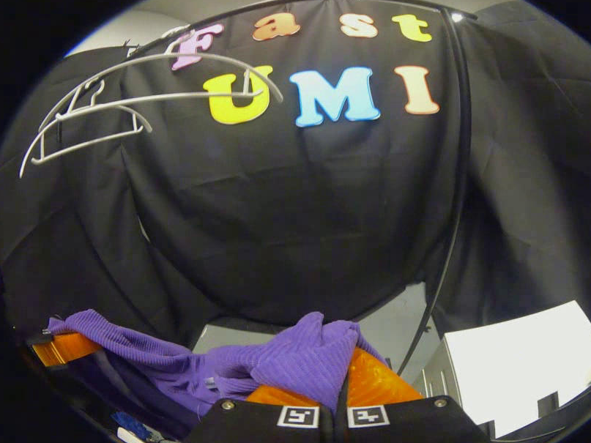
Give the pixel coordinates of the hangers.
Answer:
[90, 121]

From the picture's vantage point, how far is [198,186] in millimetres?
1038

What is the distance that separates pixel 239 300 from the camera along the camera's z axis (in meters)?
1.173

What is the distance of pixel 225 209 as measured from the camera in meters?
1.055

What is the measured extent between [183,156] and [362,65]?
3.114ft

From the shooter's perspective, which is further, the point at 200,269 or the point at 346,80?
the point at 200,269

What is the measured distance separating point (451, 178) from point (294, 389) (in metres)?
1.161

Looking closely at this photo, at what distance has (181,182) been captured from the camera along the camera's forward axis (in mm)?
1038

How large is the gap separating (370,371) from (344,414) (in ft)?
0.115

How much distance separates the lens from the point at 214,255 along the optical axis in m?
1.112

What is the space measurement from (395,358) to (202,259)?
42.68 inches

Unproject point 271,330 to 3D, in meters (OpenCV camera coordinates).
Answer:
(-0.149, 0.652, 1.128)

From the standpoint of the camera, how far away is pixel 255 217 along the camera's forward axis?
41.37 inches

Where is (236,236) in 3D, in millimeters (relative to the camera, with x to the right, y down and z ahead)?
(-280, 78, 1078)

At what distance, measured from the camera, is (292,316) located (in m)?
1.152

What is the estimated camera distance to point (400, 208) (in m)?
1.017

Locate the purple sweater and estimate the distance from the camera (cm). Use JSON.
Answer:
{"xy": [302, 355], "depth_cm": 9.7}

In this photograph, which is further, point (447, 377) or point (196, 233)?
point (196, 233)
